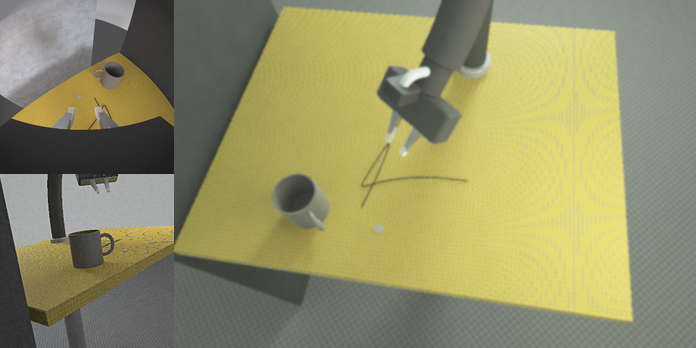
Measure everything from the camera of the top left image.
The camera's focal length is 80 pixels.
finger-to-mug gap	29.4 centimeters
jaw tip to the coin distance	21.2 centimeters
